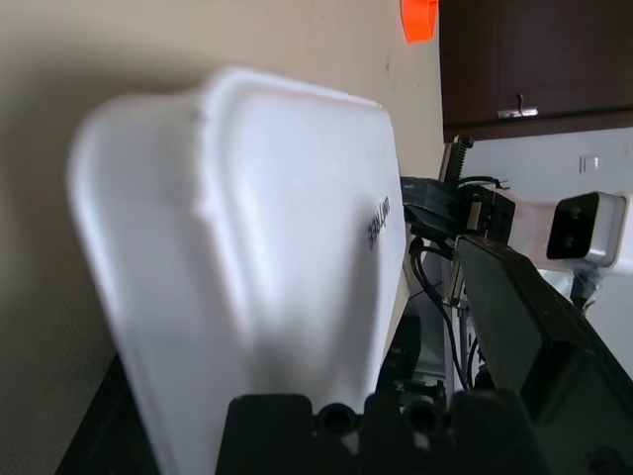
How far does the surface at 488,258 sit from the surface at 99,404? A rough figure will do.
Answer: 4 in
